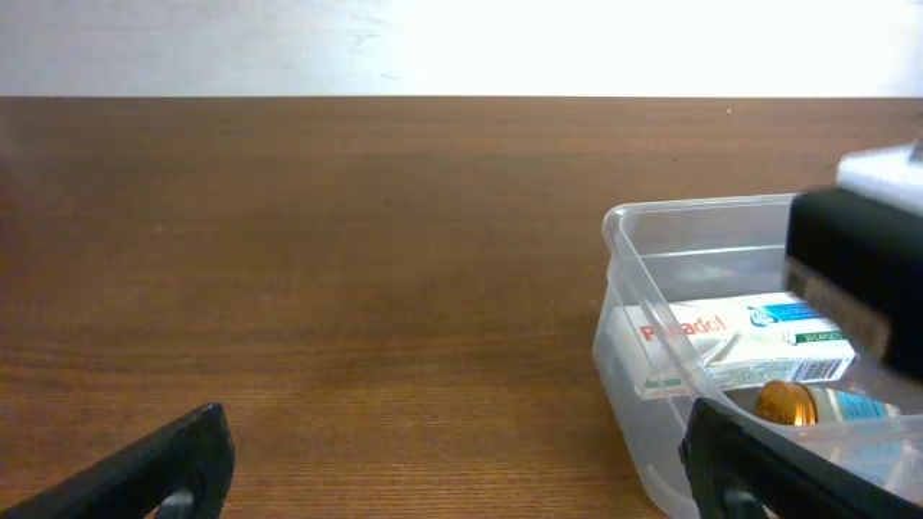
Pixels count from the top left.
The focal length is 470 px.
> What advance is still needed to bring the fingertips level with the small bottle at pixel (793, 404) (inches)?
4 inches
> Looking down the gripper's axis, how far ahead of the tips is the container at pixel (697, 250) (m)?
0.17 metres
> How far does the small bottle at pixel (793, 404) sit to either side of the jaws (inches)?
right 6 inches
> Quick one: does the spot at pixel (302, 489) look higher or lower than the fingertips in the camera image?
lower
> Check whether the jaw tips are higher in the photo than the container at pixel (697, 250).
no
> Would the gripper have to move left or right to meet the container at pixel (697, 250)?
right
